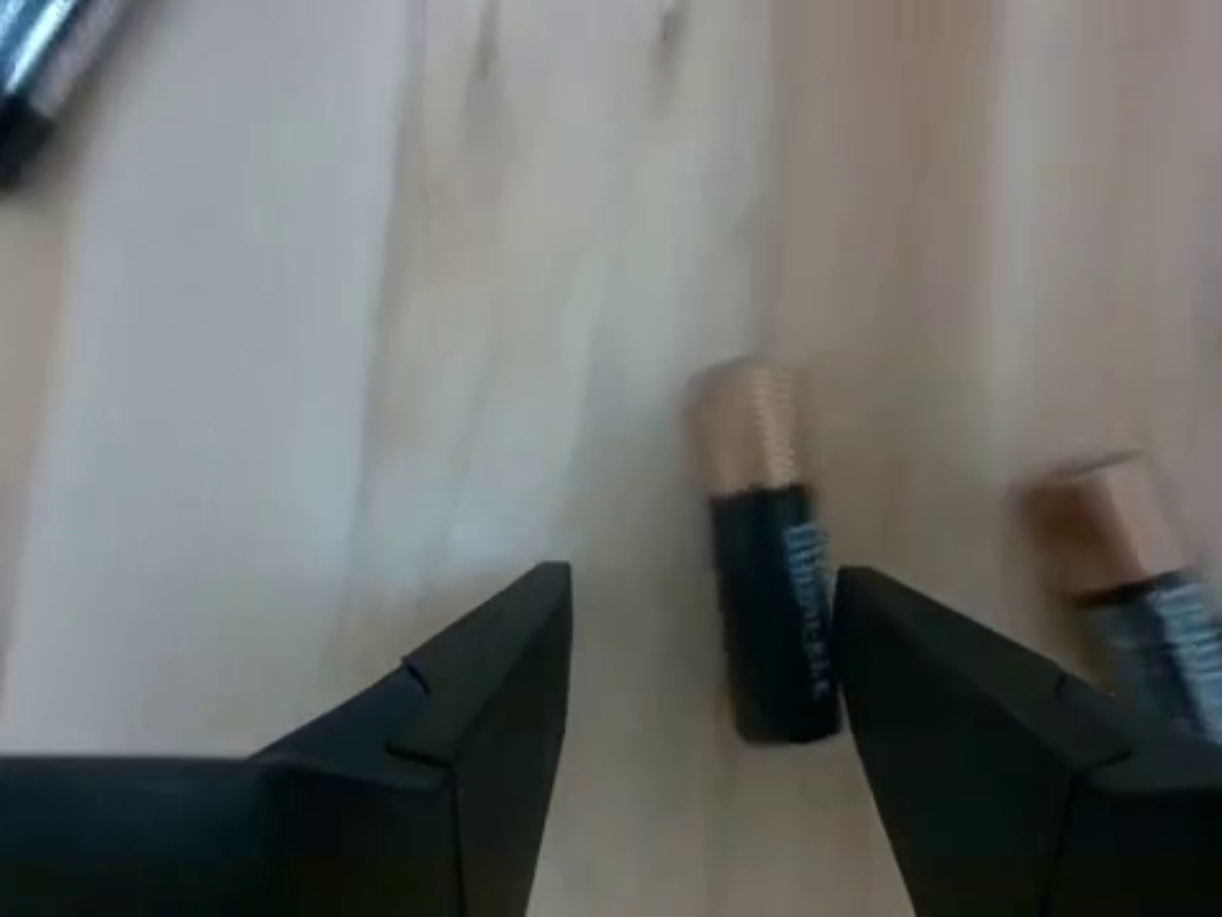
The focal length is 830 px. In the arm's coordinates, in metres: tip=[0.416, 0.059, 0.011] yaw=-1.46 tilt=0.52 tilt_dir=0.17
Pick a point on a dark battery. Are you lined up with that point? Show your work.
Dark battery: pixel (775, 592)
Going straight down, the gripper lands at: (710, 611)
Gap right in the picture ~ 0.008 m
Gap up in the picture ~ 0.003 m
Picture right, in the arm's axes = (cos(yaw), sin(yaw)) = (cos(-1.46), sin(-1.46)) = (0.111, -0.994)
Picture up, in the arm's axes = (-sin(yaw), cos(yaw)) = (0.994, 0.111)
Move = gap right * picture right + gap up * picture up = 0.008 * (0.111, -0.994) + 0.003 * (0.994, 0.111) = (0.004, -0.008) m
Goal = tip + move = (0.416, 0.059) + (0.004, -0.008) = (0.420, 0.051) m
Distance to move = sqrt(0.004**2 + (-0.008)**2) = 0.009 m
Lined up (within 0.02 m)? 0.009 < 0.02, so yes
